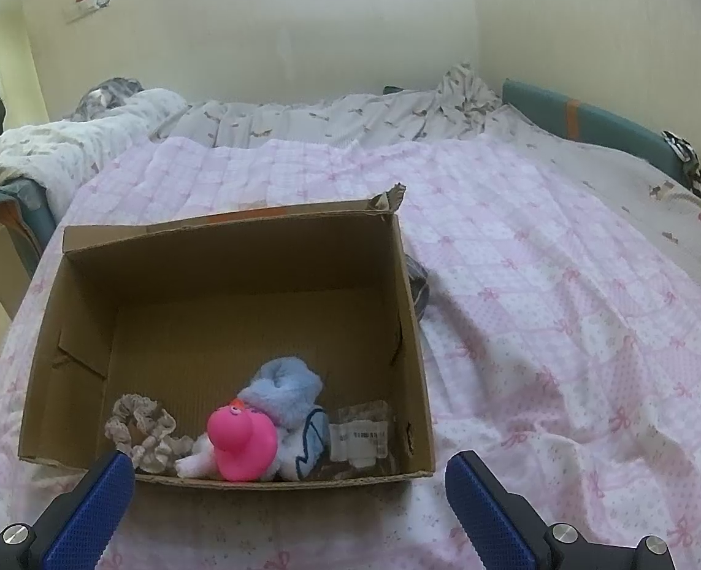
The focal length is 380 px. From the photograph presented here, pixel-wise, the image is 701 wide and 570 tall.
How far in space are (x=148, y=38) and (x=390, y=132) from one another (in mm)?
1200

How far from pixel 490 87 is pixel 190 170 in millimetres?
1385

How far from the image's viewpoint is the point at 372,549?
0.649ft

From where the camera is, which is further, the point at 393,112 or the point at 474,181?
the point at 393,112

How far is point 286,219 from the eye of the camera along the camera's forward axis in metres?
0.271

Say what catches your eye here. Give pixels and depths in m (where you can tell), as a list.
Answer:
- pink rubber duck (244,441): 0.200 m
- clear packet (360,432)
- open cardboard box (235,266): 0.312 m
- fluffy blue cloth (287,392): 0.239 m
- pink bow-print bedspread (541,321): 0.372 m
- beige lace scrunchie (143,429)

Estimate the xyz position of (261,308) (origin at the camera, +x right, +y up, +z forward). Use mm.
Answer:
(-83, -21, 346)

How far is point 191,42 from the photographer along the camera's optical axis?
1342 millimetres

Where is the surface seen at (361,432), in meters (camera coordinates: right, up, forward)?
(0.011, -0.114, 0.278)

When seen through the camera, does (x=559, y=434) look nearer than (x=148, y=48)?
Yes

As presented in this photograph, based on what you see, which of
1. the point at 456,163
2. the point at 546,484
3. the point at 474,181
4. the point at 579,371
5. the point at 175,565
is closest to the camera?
the point at 175,565

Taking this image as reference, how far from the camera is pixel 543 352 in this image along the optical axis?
13.18 inches

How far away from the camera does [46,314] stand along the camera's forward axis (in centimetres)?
23.0

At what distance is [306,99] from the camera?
5.309 feet

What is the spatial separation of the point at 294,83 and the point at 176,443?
169.8 centimetres

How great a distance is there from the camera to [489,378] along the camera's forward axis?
32.8 cm

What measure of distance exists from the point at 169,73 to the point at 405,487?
182.7 cm

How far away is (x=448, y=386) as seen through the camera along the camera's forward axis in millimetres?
332
